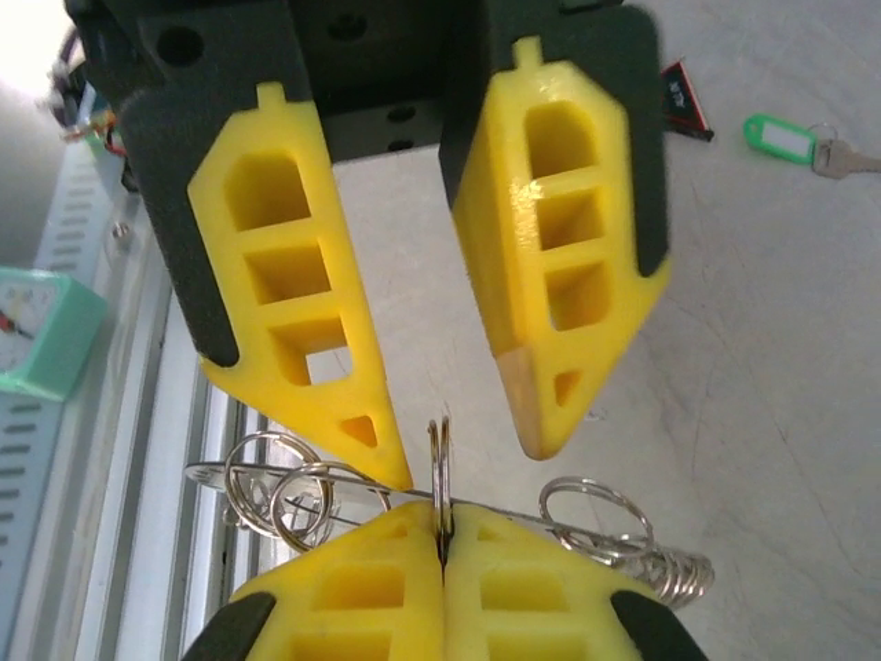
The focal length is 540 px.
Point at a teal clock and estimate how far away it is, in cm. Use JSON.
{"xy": [50, 316], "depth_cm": 27.0}
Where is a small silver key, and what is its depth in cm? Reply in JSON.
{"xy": [836, 159], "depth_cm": 31.8}
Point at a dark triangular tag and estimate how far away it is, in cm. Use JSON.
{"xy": [683, 116], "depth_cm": 33.2}
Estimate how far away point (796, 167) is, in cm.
32.0
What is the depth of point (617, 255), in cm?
8.6
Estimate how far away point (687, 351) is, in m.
0.278
